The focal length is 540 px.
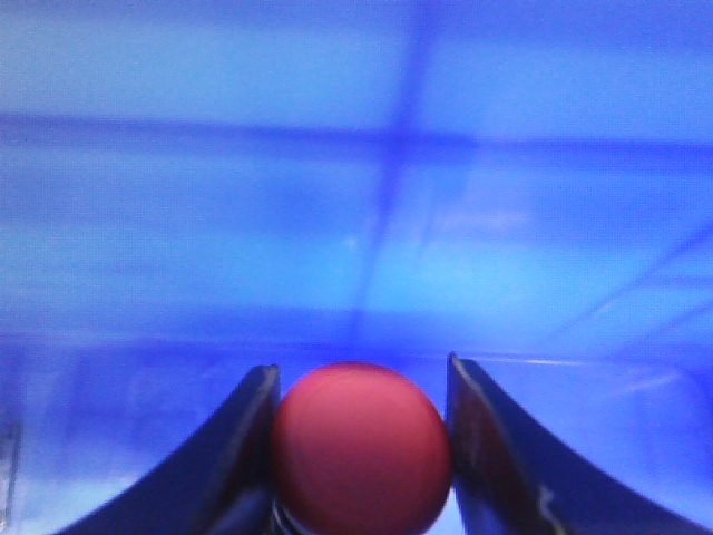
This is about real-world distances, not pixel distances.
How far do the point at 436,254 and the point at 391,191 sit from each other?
27 mm

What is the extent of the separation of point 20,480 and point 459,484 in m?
0.136

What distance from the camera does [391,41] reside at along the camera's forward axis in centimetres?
6.1

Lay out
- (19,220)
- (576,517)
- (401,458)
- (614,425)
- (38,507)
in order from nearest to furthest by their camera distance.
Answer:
1. (576,517)
2. (401,458)
3. (19,220)
4. (38,507)
5. (614,425)

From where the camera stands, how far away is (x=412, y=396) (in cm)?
9.2

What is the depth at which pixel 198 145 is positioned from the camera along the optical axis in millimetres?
78

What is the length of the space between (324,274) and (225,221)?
1.18 inches

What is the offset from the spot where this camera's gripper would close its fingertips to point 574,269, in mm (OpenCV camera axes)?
(45, -29, 0)

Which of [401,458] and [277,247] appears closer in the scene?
[401,458]

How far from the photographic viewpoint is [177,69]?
0.066m

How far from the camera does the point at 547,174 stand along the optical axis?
0.084m

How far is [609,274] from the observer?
12.0 centimetres

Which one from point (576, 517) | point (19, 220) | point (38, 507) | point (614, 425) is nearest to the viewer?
point (576, 517)

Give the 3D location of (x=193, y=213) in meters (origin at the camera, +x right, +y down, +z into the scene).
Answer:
(-0.030, -0.008, 0.097)

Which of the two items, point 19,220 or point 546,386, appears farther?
point 546,386

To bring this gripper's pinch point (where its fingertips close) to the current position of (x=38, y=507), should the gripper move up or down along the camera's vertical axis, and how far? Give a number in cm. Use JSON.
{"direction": "down", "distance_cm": 4.3}

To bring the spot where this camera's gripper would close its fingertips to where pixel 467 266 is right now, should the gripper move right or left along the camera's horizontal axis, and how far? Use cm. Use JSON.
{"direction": "right", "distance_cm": 2.2}

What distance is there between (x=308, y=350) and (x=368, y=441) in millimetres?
98

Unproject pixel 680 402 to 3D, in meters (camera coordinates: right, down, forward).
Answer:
(0.108, 0.050, 0.186)

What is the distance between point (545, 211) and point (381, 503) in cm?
5.4

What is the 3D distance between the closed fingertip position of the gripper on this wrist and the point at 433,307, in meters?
0.035

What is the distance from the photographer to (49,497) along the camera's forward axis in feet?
0.540

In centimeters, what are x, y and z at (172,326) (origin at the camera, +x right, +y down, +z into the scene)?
(-5.6, 2.1, 16.4)

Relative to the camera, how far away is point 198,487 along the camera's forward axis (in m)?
0.073

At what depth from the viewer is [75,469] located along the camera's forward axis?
0.169 metres

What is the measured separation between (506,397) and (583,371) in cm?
10.7

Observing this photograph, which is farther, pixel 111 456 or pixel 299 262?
pixel 111 456
